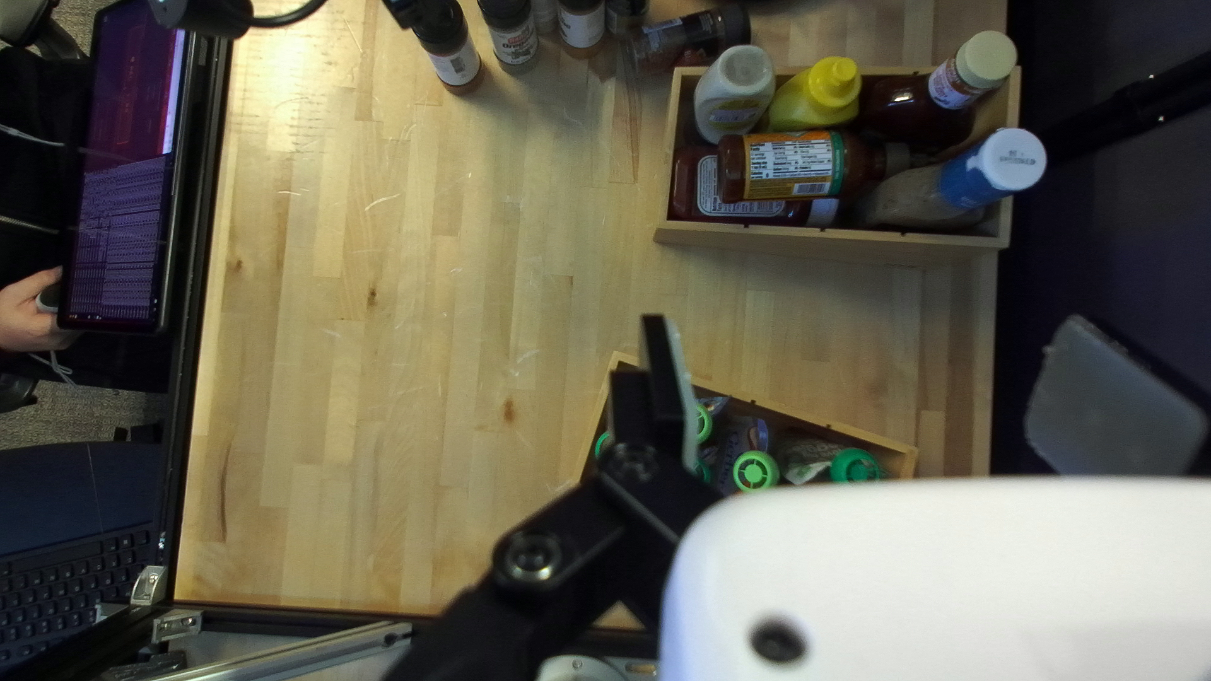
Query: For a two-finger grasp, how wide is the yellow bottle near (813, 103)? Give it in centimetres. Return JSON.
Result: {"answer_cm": 4.5}
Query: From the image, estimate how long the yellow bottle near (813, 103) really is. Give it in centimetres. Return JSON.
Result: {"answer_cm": 6.7}
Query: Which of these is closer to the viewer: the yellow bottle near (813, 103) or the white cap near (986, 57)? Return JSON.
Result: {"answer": "white cap"}
